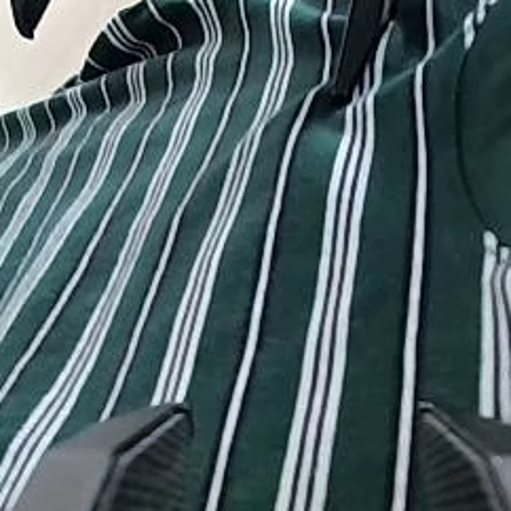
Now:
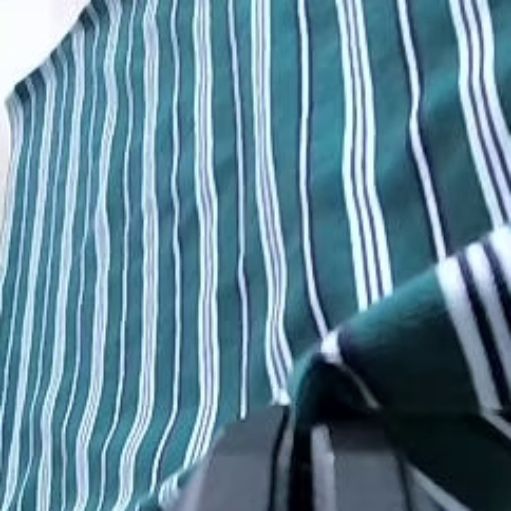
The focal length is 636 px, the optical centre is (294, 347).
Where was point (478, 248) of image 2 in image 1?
moved
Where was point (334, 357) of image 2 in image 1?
moved
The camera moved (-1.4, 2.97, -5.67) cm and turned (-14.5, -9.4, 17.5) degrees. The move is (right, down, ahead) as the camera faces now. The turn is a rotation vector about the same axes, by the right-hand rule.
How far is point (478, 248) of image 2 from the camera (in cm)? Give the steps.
In image 1: it moved, so can't triangulate
Depth: about 8.8 cm
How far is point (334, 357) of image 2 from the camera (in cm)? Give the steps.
In image 1: it moved, so can't triangulate
Depth: about 9.2 cm
